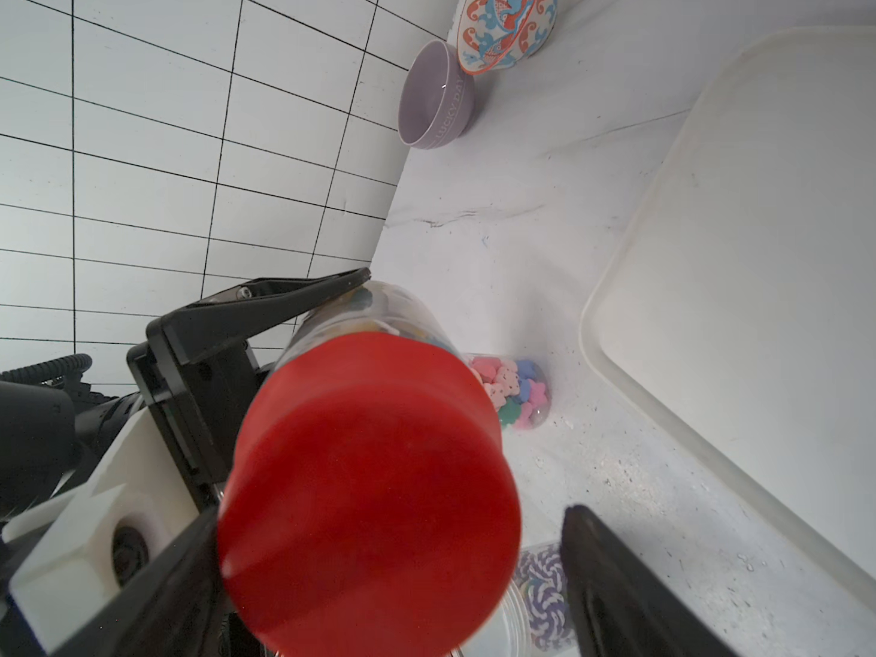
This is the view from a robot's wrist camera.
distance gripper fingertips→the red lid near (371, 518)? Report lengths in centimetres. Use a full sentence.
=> From the fingertips, the distance to the red lid near (371, 518) comes to 2.1 cm.
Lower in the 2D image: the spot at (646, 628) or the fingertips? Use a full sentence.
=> The spot at (646, 628) is lower in the 2D image.
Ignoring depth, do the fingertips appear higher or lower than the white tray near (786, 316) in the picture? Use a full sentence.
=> The fingertips are lower in the picture.
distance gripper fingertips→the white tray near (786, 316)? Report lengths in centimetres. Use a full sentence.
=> From the fingertips, the distance to the white tray near (786, 316) comes to 24.9 cm.
